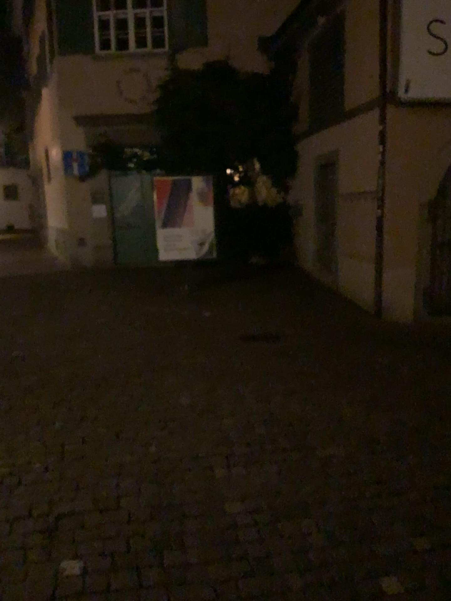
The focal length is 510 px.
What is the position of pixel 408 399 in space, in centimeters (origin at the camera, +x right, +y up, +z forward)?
(148, -84, 407)

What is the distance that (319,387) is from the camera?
170 inches

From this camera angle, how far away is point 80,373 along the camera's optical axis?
177 inches

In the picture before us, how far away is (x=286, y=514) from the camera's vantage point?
254 centimetres

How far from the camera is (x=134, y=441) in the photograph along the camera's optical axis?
3.23 meters

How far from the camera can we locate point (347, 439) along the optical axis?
3.37 meters

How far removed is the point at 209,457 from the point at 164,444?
1.08 feet

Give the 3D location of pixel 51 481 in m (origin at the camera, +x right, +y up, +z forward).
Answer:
(-0.93, -1.01, 2.74)

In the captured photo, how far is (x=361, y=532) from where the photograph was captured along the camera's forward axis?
2.41 m

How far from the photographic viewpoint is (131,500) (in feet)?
8.52

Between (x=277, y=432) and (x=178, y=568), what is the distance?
1436 mm

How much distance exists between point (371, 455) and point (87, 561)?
180 centimetres

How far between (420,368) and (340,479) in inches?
91.0

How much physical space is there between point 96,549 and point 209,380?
89.3 inches

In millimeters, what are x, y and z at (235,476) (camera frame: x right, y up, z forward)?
(59, -1030, 2865)

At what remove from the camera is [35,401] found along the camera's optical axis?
3867 mm

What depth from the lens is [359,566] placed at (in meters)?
2.19
